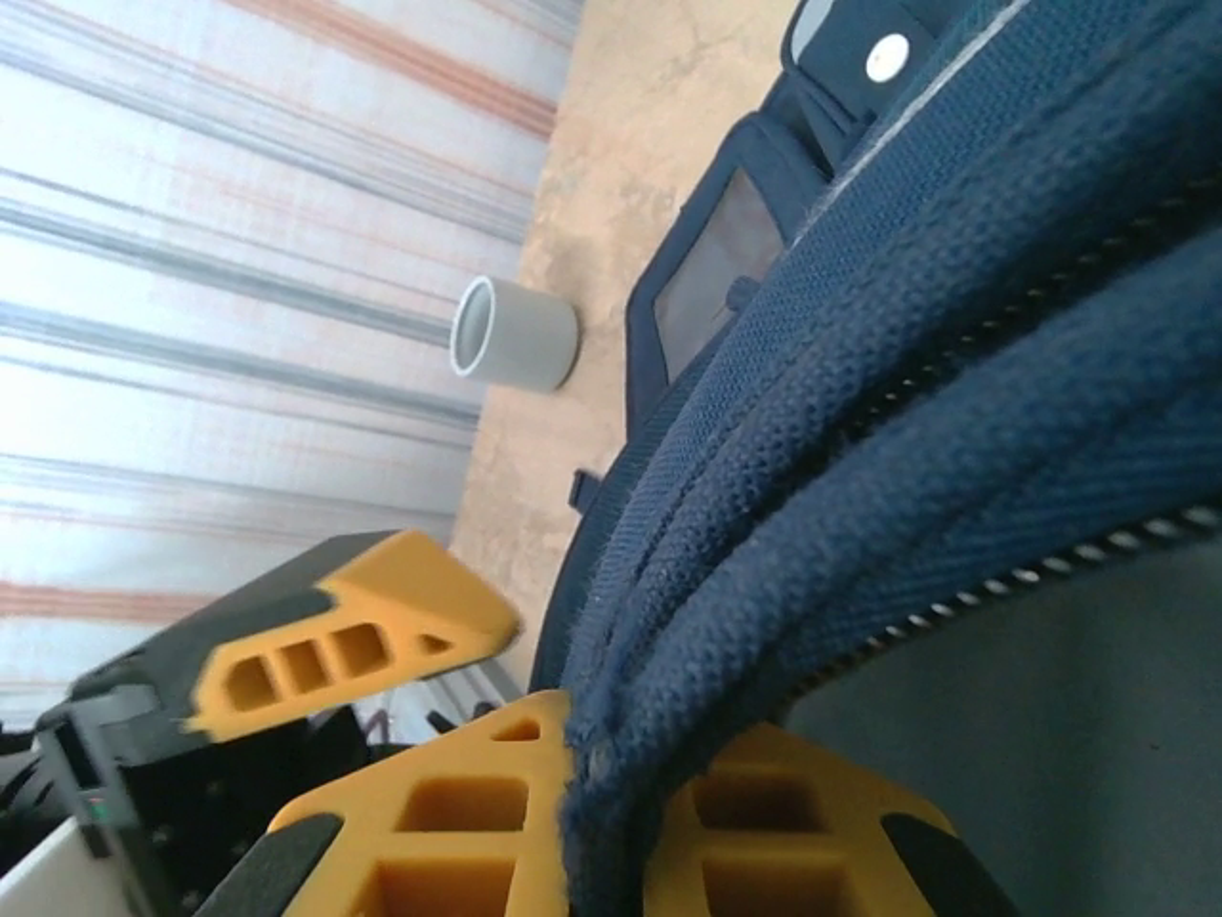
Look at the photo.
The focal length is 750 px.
true width of the cup at [510, 333]: 2.8 inches
lens-to-cup at [510, 333] distance: 20.6 inches
